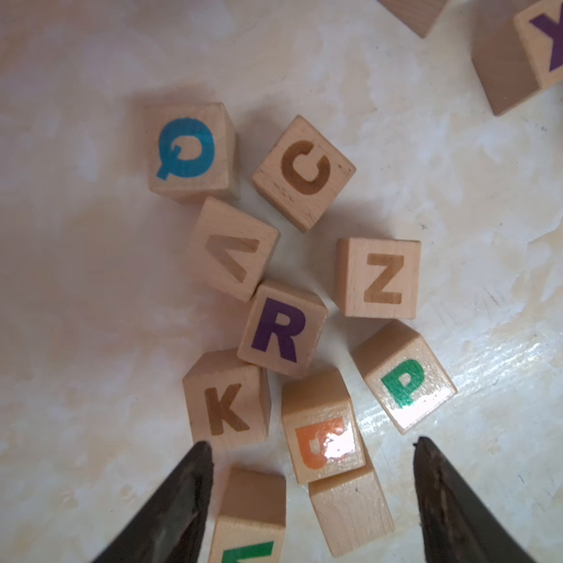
### how much do we shift the wrist sideways to center the fingers on the cube at [403, 372]
Answer in cm. Positive means right.
+3.8

### distance left right from fingers to the orange-lettered block at [324, 442] in cm? Use signs: + is right.
+0.7

